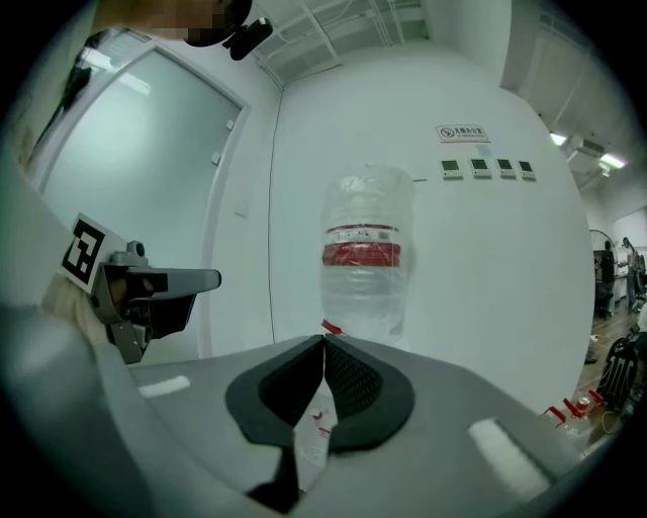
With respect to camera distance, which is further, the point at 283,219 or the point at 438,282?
the point at 283,219

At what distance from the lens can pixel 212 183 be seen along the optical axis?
0.776 meters

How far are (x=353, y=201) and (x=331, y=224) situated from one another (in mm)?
86

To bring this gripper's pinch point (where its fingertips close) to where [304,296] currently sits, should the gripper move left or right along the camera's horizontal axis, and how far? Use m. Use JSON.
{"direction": "left", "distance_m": 0.082}

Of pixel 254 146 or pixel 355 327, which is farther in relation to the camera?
pixel 254 146

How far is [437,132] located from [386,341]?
92.0cm

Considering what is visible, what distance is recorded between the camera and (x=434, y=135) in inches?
20.30

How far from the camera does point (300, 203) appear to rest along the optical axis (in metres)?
0.783

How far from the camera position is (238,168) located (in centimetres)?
90.1

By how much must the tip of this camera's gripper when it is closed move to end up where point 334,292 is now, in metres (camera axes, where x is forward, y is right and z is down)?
(0.297, 0.035, 0.044)

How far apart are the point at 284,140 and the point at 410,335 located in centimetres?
138.4

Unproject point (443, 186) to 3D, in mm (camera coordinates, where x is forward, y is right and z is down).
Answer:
(495, 485, -285)

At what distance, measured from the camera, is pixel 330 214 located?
434mm

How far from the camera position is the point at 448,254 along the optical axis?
1.540ft

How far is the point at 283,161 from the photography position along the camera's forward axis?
90.5 cm

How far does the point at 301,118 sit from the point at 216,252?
1.123 metres

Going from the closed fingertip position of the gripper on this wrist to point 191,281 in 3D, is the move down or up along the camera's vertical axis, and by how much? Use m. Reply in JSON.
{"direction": "up", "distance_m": 0.027}

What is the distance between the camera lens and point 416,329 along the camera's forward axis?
0.484 m

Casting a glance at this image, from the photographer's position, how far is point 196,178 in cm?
70.0

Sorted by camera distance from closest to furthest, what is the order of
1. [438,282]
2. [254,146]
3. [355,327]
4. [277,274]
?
[355,327]
[438,282]
[277,274]
[254,146]

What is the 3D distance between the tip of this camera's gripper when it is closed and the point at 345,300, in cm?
28.9

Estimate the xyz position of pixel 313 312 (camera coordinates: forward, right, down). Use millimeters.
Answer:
(667, -45, 250)

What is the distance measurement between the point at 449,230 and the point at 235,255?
3.705 ft

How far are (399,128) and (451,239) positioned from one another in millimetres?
604

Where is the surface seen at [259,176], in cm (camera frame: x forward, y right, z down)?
(100.1, -47.5, -59.2)

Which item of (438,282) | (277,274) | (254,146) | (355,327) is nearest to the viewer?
(355,327)

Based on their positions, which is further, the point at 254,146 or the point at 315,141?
the point at 254,146
